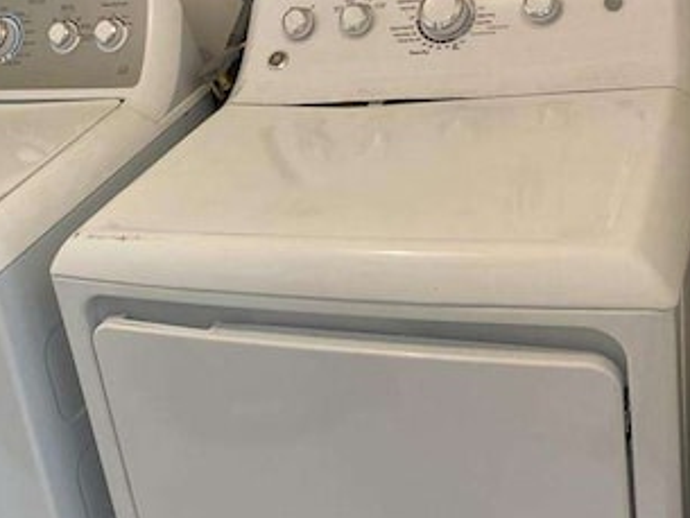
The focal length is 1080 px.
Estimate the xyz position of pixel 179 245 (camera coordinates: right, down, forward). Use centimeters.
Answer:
(-16, -1, 101)

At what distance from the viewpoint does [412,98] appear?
130 cm

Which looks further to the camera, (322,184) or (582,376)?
(322,184)

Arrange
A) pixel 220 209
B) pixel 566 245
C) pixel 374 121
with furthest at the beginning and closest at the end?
pixel 374 121, pixel 220 209, pixel 566 245

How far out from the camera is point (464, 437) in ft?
3.18

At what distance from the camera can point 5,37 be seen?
1.50 metres

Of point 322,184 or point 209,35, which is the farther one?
point 209,35

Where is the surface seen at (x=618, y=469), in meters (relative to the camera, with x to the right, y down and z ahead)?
(0.22, 0.17, 0.94)

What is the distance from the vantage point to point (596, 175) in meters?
1.02

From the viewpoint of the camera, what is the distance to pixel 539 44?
49.9 inches

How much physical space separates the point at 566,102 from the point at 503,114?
7 cm

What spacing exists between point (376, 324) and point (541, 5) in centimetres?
49

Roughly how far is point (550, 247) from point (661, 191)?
0.48 ft

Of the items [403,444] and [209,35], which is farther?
[209,35]

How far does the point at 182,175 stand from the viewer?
116cm

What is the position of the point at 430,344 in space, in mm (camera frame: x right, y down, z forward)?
(72, 74, 952)

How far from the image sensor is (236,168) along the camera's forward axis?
1162 mm

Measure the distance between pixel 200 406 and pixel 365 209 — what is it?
0.82ft

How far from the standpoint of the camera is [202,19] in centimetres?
165

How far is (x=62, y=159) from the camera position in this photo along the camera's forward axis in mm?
1234

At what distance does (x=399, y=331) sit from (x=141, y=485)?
36 cm

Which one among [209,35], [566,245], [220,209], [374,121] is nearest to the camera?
[566,245]

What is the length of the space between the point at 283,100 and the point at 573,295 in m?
0.59
